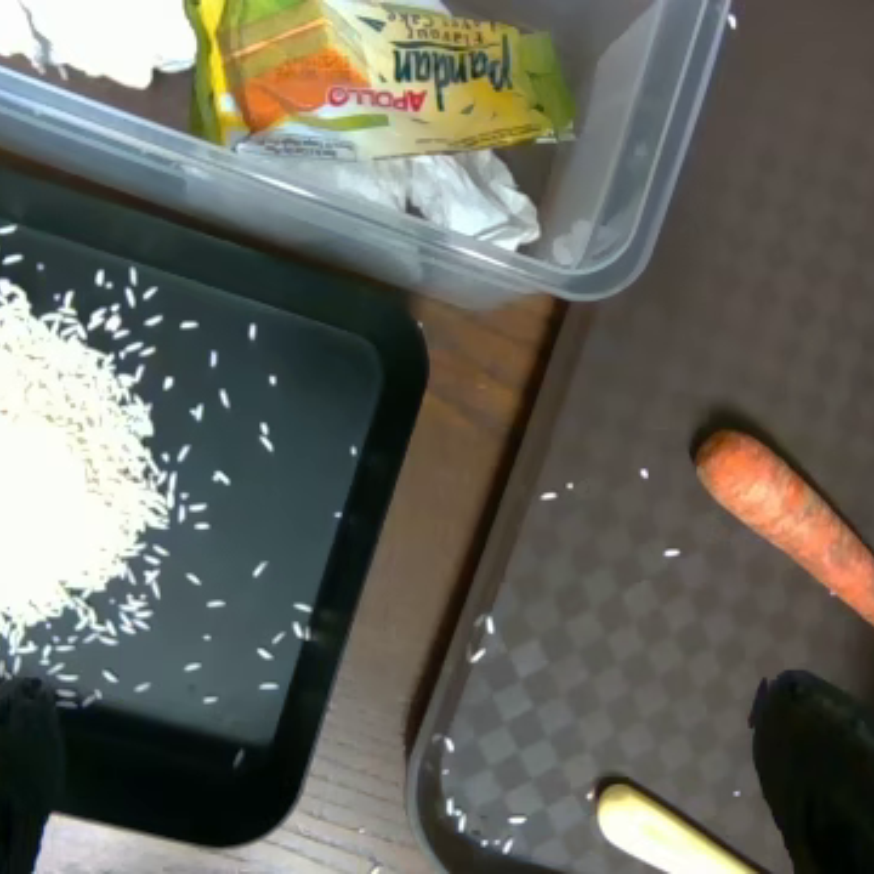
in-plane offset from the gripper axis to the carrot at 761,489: right by 5.4 inches and down by 3.1 inches
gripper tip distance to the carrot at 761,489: 9.8 inches
